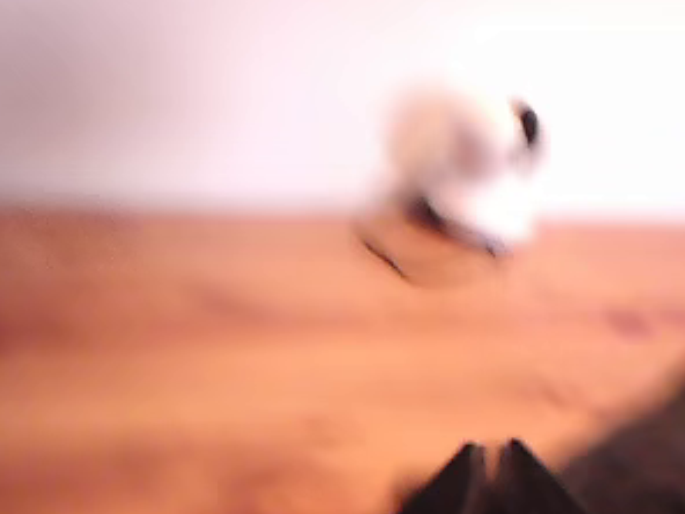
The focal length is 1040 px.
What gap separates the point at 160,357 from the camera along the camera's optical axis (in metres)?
0.580

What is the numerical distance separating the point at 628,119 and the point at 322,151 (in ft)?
0.958

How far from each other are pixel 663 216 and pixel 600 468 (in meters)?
0.552

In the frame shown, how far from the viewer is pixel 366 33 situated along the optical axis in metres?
0.824

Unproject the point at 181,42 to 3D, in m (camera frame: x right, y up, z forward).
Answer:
(-0.116, 0.156, 0.783)

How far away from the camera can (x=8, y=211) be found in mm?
759

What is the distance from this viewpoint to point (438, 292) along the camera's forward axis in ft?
2.362

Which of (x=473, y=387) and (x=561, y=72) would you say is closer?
(x=473, y=387)

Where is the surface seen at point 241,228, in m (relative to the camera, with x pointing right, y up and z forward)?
(-0.074, 0.022, 0.790)

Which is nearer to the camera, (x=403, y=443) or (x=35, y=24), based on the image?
(x=403, y=443)

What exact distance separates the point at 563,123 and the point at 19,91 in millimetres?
446

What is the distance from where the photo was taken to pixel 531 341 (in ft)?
2.164

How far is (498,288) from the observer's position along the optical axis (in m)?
0.740

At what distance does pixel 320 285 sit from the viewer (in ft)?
2.307

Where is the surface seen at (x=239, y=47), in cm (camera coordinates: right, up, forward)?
(-7.6, 15.7, 79.8)

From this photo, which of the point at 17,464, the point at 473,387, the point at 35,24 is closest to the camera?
the point at 17,464

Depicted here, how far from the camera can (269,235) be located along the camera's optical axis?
78.7 cm

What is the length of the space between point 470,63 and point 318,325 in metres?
0.323

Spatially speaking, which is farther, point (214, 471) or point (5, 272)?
point (5, 272)

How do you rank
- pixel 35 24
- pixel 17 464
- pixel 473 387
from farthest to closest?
1. pixel 35 24
2. pixel 473 387
3. pixel 17 464

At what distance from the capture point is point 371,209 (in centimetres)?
87.2

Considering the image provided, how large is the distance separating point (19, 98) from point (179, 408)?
0.335 metres

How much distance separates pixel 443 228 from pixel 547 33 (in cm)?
19.1
